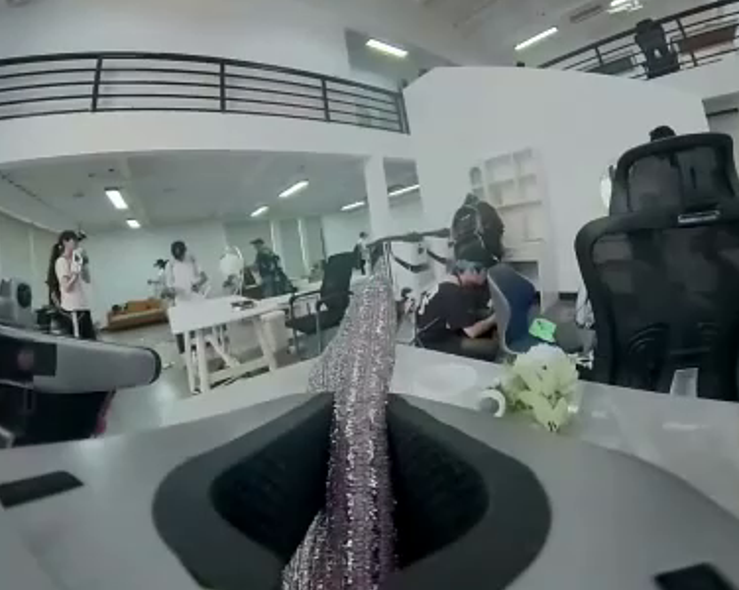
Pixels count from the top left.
### Estimate how far from the lens the scrubber at column 352, row 445 is. In m, please.
roughly 0.09 metres

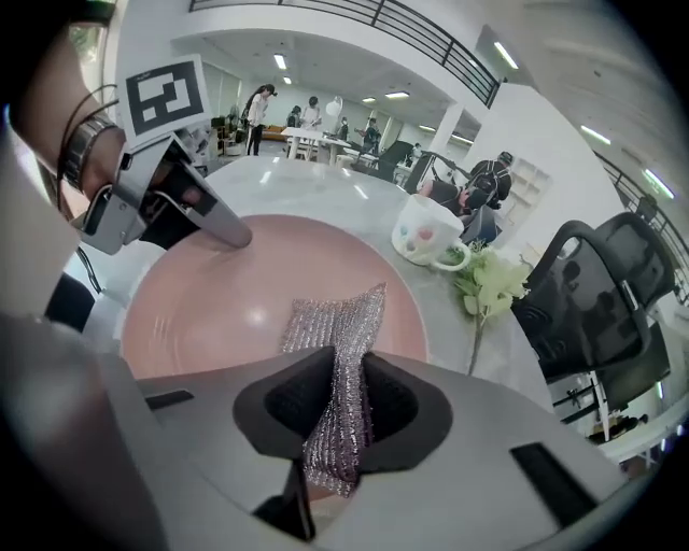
### Estimate how far from the lens point column 244, row 257 is. In m, please.
roughly 0.17 metres

